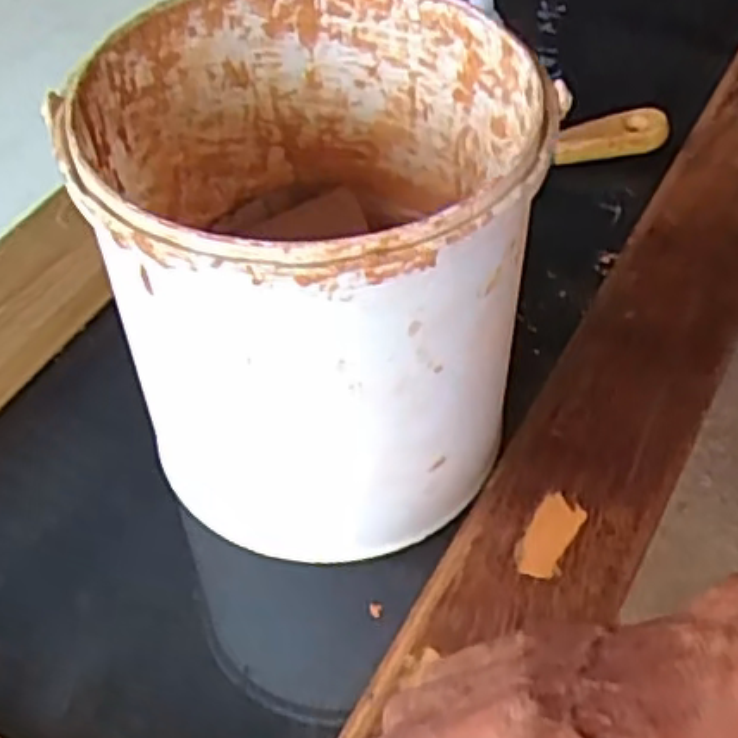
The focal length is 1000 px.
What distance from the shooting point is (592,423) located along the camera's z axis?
0.49 m

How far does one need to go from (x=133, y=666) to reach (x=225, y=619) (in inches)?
2.27

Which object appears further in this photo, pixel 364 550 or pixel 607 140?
pixel 607 140

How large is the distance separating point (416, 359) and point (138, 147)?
0.529ft

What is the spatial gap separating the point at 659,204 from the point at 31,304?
1.202 feet

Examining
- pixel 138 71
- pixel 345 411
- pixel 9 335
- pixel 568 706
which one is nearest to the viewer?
pixel 568 706

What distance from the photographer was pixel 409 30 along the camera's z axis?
43.7cm

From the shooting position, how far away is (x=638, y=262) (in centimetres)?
56.5

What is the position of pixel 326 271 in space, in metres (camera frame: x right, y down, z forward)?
(-0.013, -0.031, 0.317)

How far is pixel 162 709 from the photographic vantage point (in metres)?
0.58

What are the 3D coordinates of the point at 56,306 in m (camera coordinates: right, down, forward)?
(-0.170, -0.034, 0.547)

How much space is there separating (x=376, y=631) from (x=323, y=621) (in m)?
0.03

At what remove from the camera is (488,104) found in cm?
42.7

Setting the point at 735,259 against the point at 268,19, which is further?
the point at 735,259

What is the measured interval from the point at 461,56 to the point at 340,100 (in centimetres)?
7.1

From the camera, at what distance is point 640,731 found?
12.50 inches

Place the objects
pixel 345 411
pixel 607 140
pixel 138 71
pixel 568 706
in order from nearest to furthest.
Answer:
pixel 568 706, pixel 345 411, pixel 138 71, pixel 607 140

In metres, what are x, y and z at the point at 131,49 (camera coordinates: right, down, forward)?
(-0.096, -0.130, 0.409)

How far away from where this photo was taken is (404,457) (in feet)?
1.36

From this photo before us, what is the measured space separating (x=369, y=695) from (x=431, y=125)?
0.26 meters

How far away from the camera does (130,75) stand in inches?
16.39

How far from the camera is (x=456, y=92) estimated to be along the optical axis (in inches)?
17.48

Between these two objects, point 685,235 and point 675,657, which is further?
point 685,235
